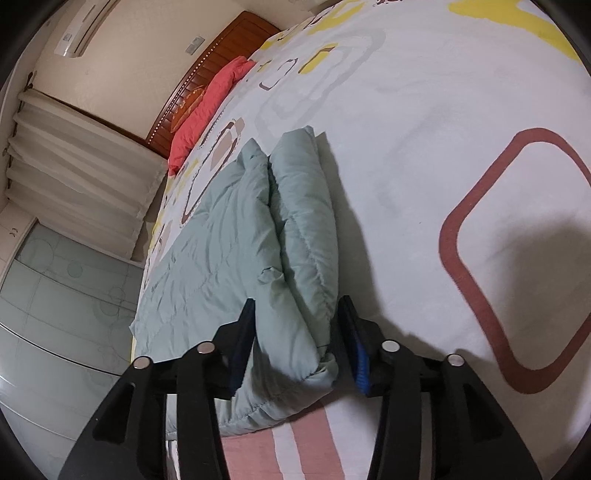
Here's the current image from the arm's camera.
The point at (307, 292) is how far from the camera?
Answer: 10.5 cm
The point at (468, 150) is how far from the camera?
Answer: 9.1 cm
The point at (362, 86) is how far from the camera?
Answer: 17.4 cm
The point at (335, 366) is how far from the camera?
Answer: 8.9 cm
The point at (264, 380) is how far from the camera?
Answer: 9.9 cm
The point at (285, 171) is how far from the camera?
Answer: 15.3 cm
